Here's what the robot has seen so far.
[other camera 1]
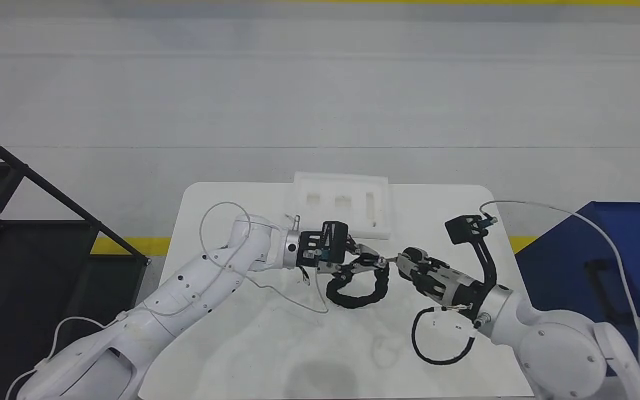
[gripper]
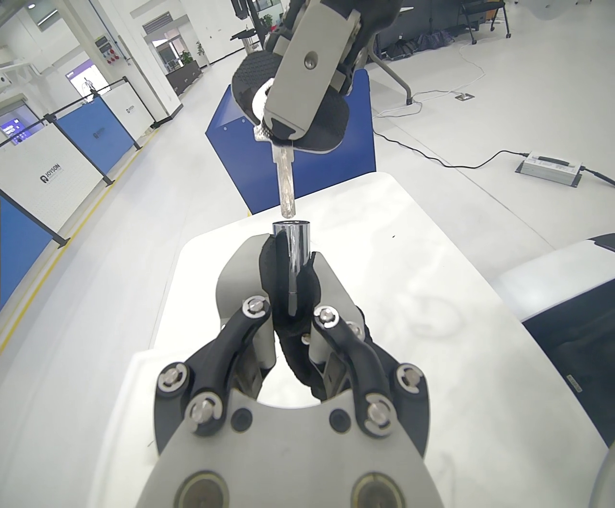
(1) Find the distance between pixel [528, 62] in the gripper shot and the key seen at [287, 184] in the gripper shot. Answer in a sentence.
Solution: Pixel [528, 62] in the gripper shot and the key seen at [287, 184] in the gripper shot sit about 351.6 centimeters from each other.
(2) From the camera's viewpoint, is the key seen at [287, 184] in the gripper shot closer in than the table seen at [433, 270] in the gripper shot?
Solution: Yep.
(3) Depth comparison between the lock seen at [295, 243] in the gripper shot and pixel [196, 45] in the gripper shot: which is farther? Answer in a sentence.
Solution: Out of the lock seen at [295, 243] in the gripper shot and pixel [196, 45] in the gripper shot, the one further from the camera is pixel [196, 45] in the gripper shot.
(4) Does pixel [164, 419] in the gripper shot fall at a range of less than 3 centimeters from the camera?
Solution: Nope.
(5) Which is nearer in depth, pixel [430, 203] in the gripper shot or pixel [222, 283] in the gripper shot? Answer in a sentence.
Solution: Looking at pixel [430, 203] in the gripper shot and pixel [222, 283] in the gripper shot, what sits nearer the lens is pixel [222, 283] in the gripper shot.
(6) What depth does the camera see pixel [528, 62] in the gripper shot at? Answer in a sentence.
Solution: From where the picture was taken, pixel [528, 62] in the gripper shot is about 196.4 centimeters away.
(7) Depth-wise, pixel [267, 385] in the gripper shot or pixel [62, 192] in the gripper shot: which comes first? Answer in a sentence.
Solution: Comparing pixel [267, 385] in the gripper shot and pixel [62, 192] in the gripper shot, the smaller distance from the camera belongs to pixel [267, 385] in the gripper shot.
